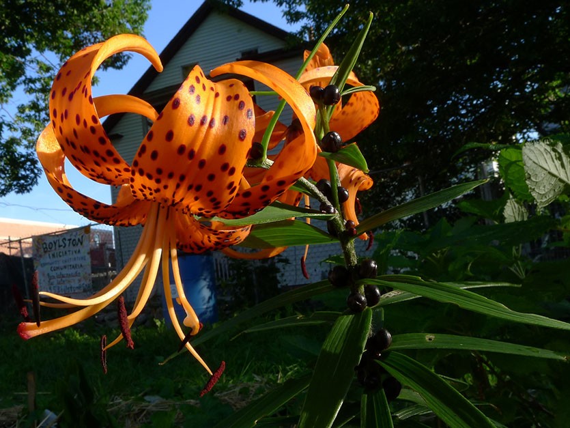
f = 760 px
Prompt: How long is the cluster of black bulbils at pixel (375, 369) please (centimeters)? Number only.
Response: 2.4

Prompt: how far is the orange tiger lily flower at pixel (165, 168) from the cluster of black bulbils at pixel (375, 369) in real life
I need it in centimeters. Number only.
Response: 10.1

Prompt: What's the end-to-end length of the orange tiger lily flower at pixel (165, 168) (centimeters)? Number only.
Response: 13.0

Prompt: For a two-finger grasp, how wide is the orange tiger lily flower at pixel (165, 168) (centimeters)? Number only.
Response: 8.9

Prompt: Checking: how far is the lily petal at pixel (291, 151) from my camera right now (centimeters)? Number only.
Response: 26.0

